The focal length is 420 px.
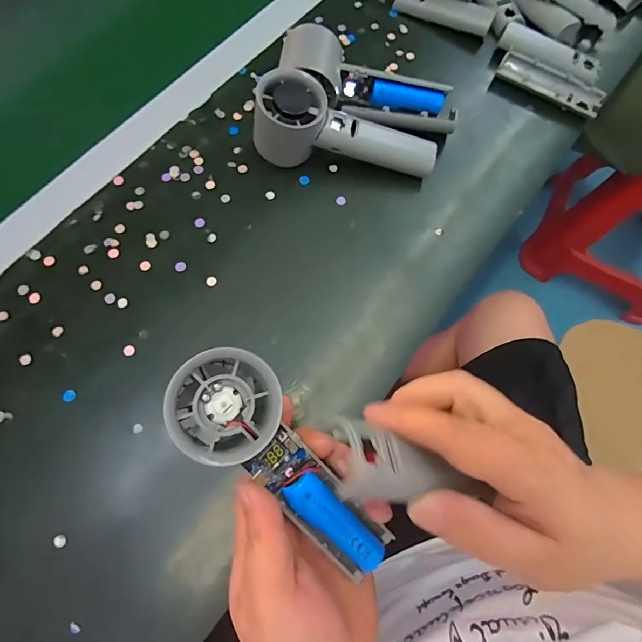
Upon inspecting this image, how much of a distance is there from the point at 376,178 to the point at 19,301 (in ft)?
1.04

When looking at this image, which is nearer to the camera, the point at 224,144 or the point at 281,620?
the point at 281,620

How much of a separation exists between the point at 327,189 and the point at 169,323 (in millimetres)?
181

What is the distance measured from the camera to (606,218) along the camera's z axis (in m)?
1.07

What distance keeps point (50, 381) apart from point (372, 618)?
0.902ft

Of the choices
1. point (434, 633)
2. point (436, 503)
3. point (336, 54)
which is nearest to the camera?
point (436, 503)

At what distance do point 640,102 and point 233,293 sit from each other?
89.5 centimetres

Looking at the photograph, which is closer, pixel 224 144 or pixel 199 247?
pixel 199 247

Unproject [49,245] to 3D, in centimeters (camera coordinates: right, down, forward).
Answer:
(-22.8, -6.3, 35.3)

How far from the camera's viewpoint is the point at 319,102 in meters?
0.35

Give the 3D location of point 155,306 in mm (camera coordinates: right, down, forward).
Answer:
(-134, -12, 339)

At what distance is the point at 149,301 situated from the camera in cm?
34.0

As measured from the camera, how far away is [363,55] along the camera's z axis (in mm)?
431

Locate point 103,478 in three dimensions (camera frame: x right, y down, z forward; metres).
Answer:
(-0.157, 0.114, 0.305)

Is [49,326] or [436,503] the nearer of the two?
[436,503]

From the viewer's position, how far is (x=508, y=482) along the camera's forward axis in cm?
18.8

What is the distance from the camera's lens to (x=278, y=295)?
13.99 inches

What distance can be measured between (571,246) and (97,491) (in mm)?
1233

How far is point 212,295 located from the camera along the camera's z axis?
0.34 metres

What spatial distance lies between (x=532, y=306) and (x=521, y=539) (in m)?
0.54

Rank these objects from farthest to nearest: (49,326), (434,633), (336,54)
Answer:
(336,54)
(49,326)
(434,633)

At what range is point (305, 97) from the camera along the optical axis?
343 mm

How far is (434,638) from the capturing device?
0.29 meters
